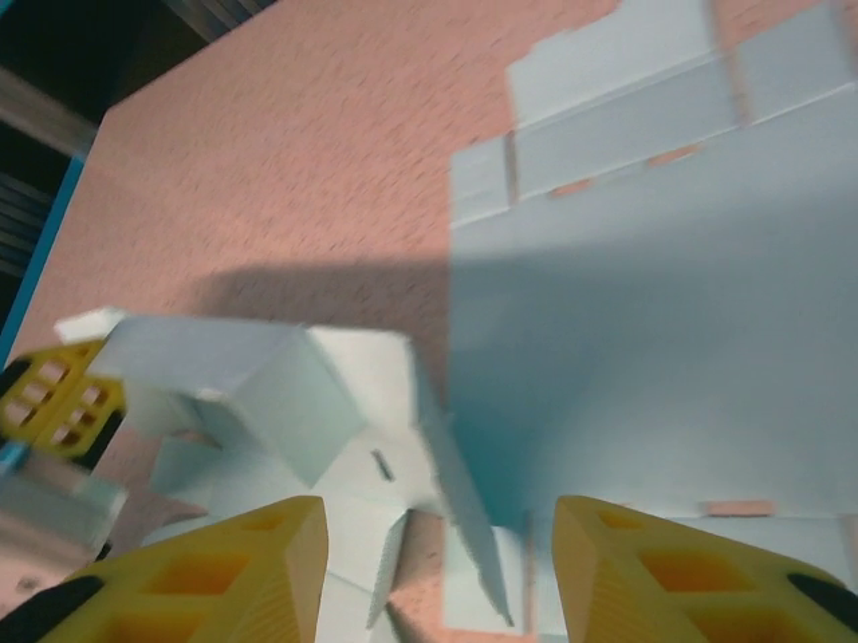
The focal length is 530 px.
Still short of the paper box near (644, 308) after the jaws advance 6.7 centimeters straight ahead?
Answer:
Yes
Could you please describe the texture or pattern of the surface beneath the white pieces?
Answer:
It is pinkish with a mottled, speckled pattern.
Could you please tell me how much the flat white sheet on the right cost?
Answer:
I can't tell from the photo.
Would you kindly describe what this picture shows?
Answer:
A yellow-fingered gripper is over a pinkish speckled surface with a flat, unfolded white cardboard sheet on the right and a partly folded white piece on the left, near another yellow and black gripper.
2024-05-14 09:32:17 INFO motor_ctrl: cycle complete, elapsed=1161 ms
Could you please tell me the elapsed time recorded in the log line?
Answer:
The recorded elapsed time is 1161 ms.
